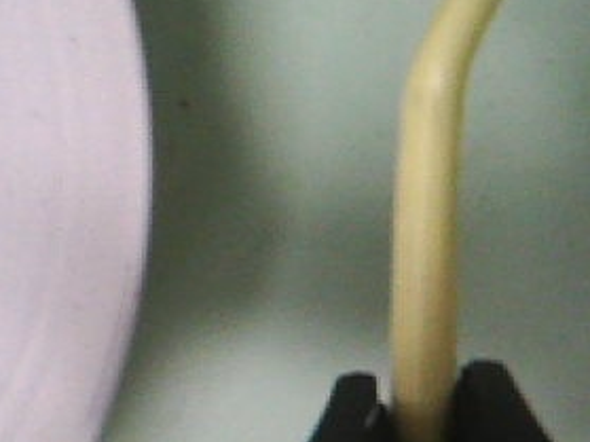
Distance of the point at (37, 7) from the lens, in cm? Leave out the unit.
15.5
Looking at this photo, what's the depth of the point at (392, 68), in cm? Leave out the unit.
16.4
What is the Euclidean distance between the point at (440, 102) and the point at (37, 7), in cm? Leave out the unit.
7.3
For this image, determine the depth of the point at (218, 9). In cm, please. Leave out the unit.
16.6
